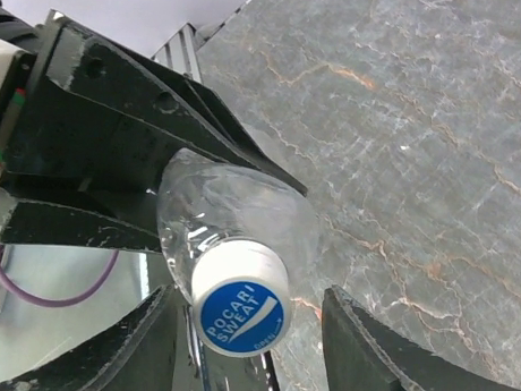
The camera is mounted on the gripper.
For a close-range photo scan at the same distance, which of the cap at (238, 279) or the bottle at (238, 230) would take fewer shots to cover completely?
The cap.
If each had a box made to fit it snugly and you swapped their boxes, which would rattle around loosely, the bottle at (238, 230) or the cap at (238, 279)?
The cap.
